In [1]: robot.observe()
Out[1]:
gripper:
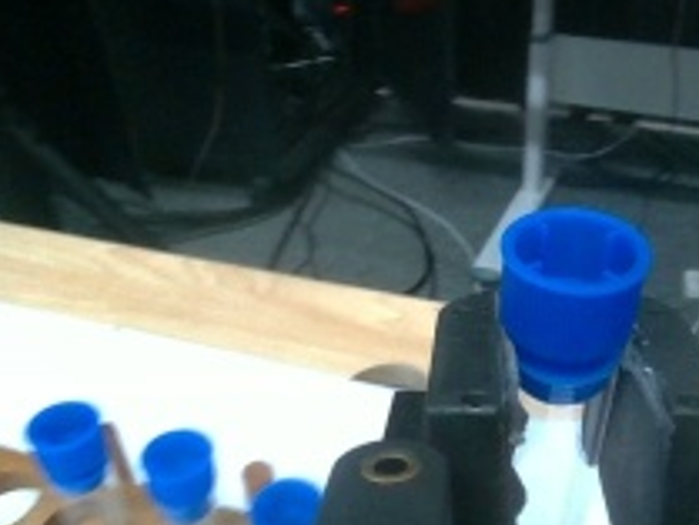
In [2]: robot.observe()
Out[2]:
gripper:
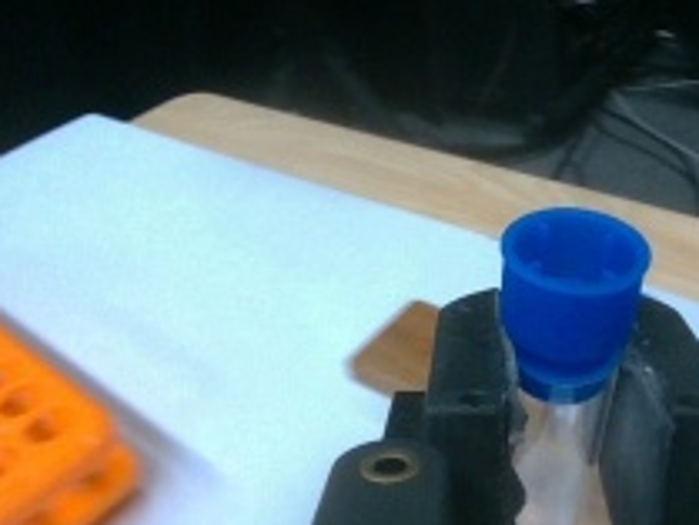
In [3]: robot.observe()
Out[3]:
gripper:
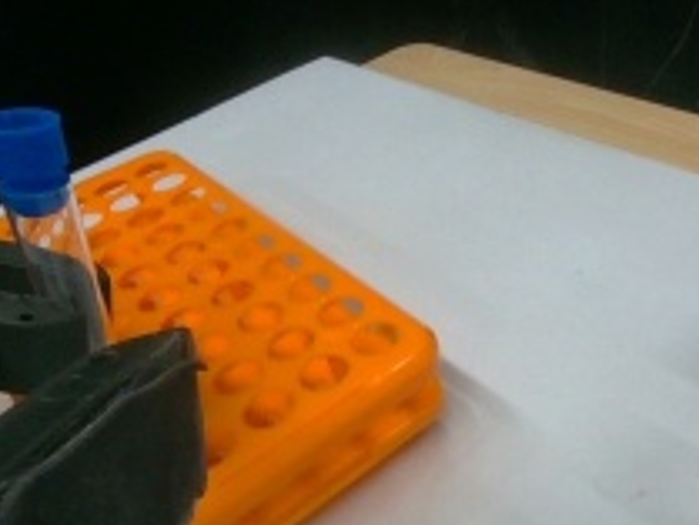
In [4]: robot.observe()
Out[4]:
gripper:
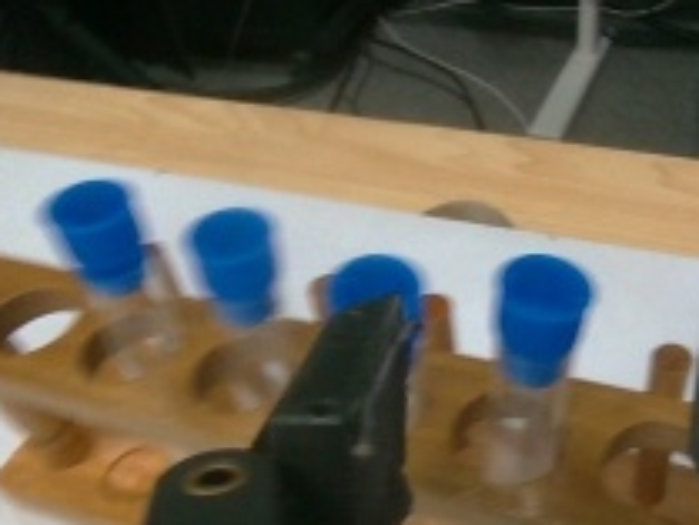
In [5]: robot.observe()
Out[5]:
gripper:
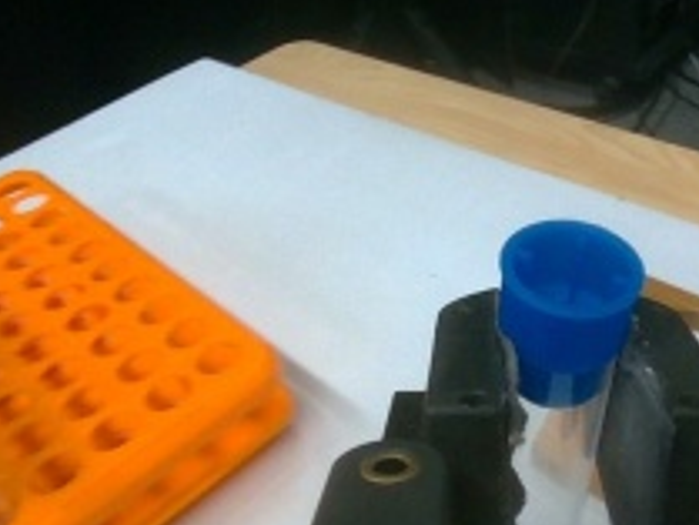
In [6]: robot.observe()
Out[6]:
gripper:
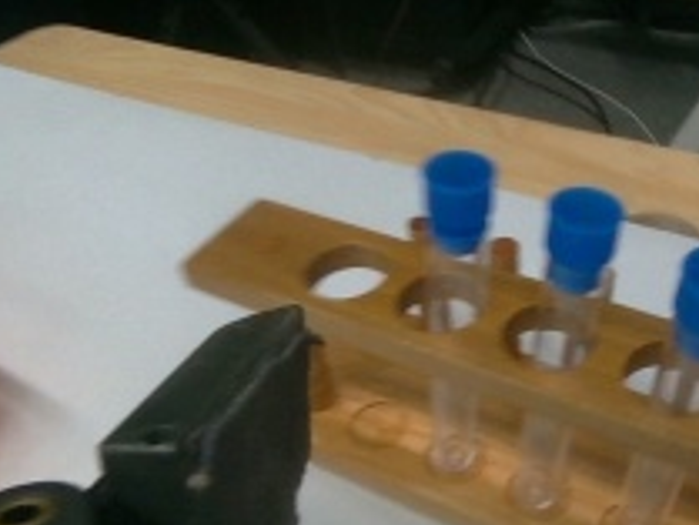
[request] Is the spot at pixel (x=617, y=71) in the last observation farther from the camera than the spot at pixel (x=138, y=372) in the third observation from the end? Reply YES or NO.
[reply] YES.
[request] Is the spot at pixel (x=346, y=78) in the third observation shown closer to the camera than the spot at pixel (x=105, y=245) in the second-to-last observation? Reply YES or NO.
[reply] NO.
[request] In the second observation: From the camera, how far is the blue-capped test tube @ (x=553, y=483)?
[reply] 0.3 ft.
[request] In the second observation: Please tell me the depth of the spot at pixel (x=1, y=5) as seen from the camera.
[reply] 4.0 ft.
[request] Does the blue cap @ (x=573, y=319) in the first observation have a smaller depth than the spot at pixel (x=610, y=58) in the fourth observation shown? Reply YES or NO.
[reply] YES.
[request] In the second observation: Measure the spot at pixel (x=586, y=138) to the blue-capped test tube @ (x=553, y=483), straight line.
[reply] 5.8 ft.
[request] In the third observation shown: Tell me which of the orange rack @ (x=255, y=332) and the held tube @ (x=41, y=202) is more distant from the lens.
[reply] The orange rack.
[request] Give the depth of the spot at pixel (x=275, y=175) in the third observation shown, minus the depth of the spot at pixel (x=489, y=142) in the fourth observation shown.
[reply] 0.3 ft.
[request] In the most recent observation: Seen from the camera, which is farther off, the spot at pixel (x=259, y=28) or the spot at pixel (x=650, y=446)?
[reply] The spot at pixel (x=259, y=28).
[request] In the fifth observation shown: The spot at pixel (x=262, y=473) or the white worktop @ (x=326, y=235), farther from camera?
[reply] The white worktop @ (x=326, y=235).
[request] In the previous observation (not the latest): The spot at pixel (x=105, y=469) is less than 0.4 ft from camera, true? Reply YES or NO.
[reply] NO.
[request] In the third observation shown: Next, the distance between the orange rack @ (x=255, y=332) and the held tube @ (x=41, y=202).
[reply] 0.4 ft.
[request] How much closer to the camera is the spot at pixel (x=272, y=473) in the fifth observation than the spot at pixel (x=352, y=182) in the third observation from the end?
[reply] 0.3 ft.
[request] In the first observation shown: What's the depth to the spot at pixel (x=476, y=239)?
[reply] 5.4 ft.
